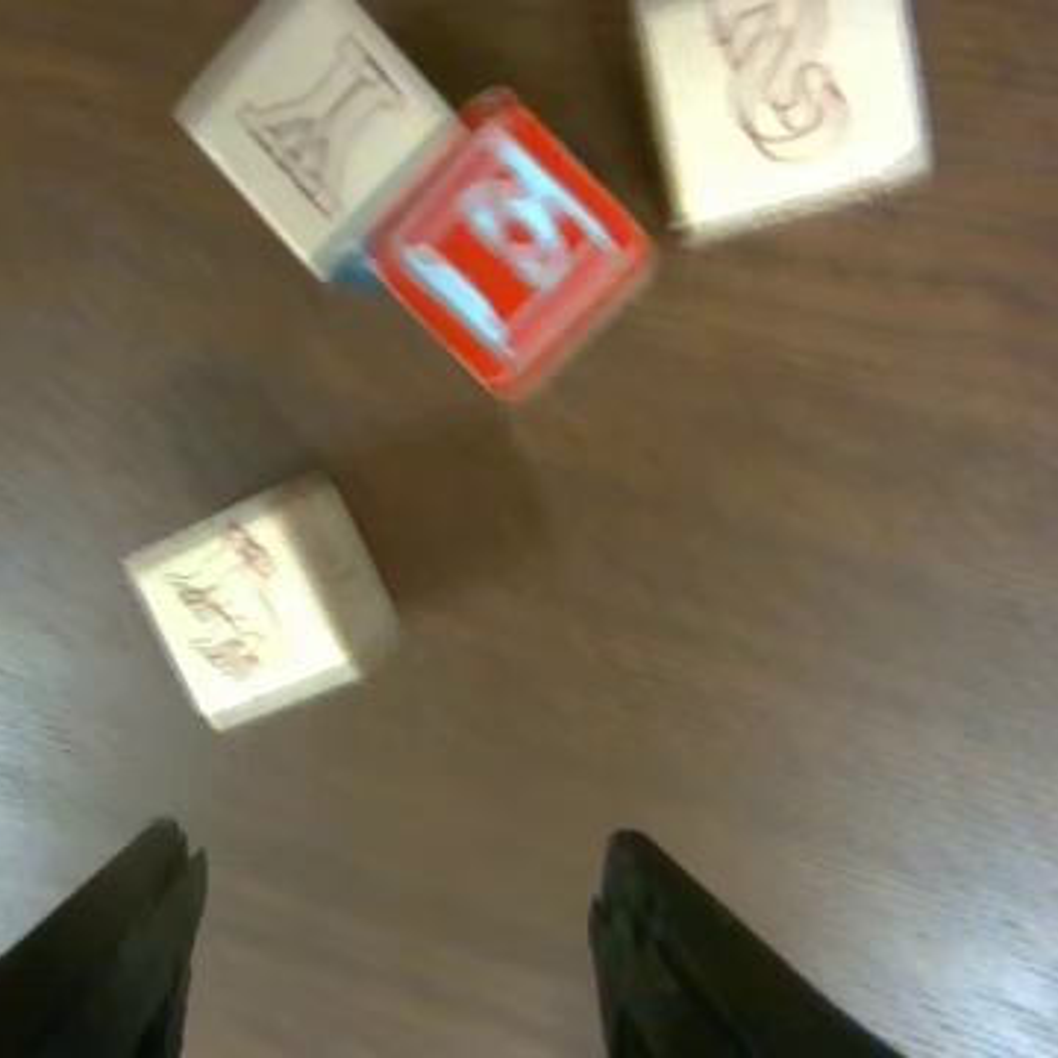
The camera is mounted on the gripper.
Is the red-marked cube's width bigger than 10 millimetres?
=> Yes.
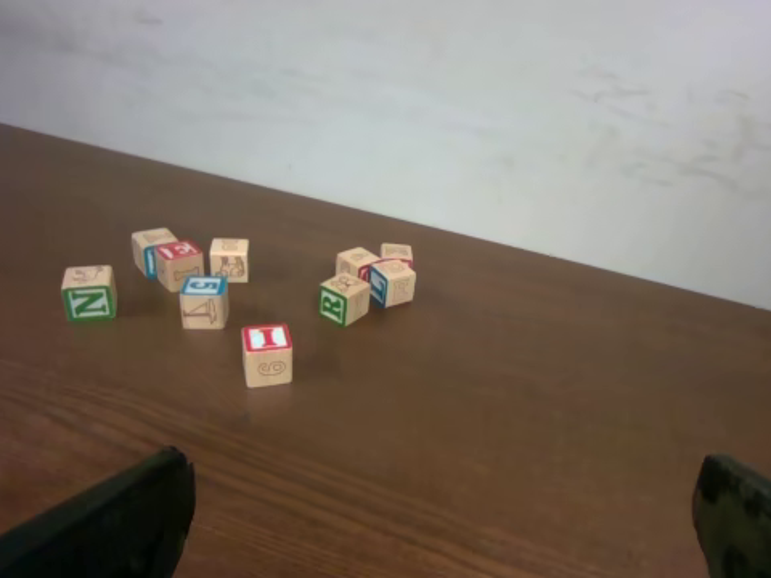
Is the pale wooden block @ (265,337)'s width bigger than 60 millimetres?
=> No.
